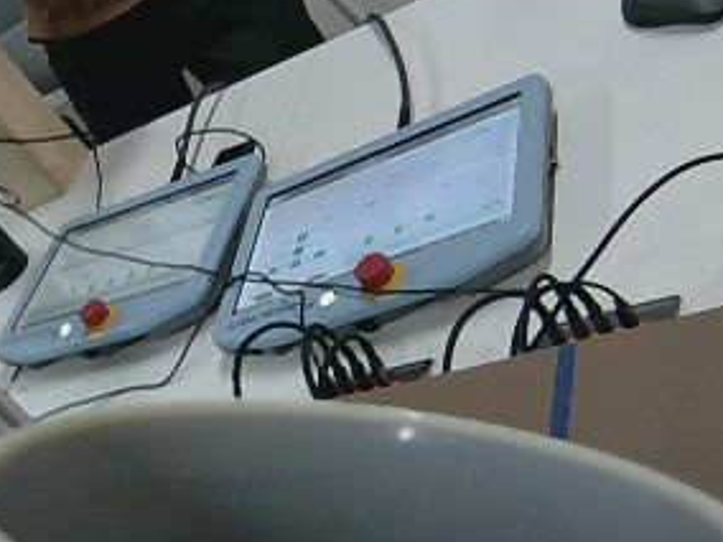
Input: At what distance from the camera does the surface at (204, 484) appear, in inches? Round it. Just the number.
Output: 6
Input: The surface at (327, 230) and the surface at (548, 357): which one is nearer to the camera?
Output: surface at (548, 357)
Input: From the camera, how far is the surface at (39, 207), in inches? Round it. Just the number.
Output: 59
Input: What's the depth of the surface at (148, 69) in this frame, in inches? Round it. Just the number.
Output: 69
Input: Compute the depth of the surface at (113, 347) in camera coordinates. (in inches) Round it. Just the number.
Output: 44
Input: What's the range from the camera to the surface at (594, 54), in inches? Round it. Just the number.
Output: 41
